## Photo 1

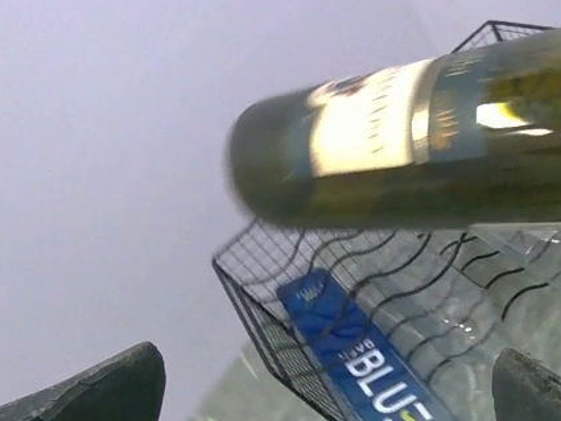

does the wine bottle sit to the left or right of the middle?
right
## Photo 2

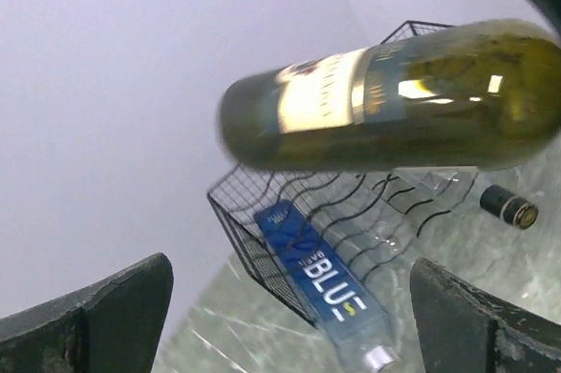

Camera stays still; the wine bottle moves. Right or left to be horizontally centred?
left
